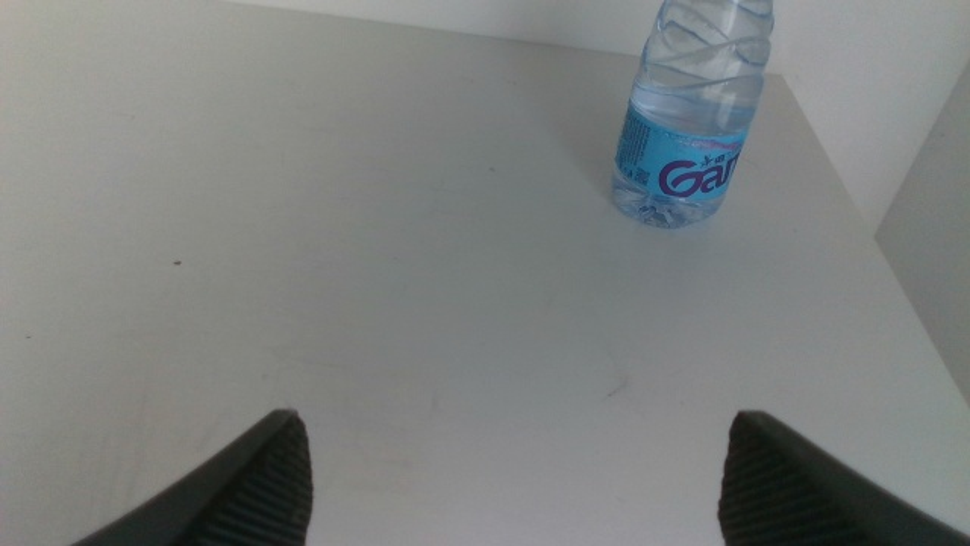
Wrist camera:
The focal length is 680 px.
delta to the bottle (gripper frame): 101 millimetres right, then 40 millimetres up, then 258 millimetres forward
